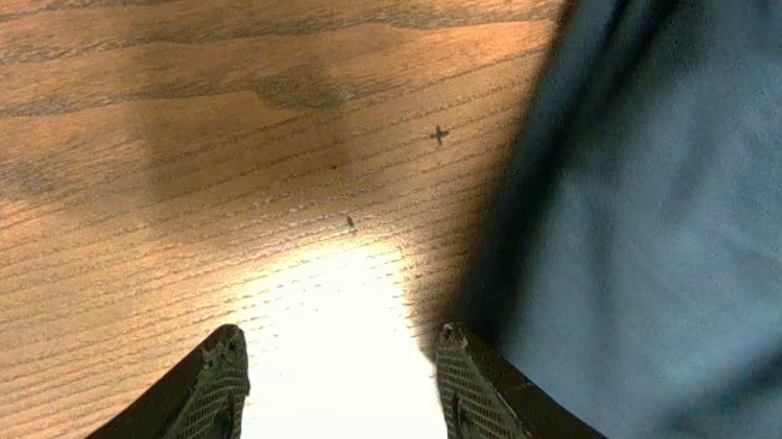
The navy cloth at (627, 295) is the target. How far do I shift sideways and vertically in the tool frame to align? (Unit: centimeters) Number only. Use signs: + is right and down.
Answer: 9.0, 2.2
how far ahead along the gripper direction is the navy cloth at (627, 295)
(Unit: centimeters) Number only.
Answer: 4.3
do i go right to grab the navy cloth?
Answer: Yes
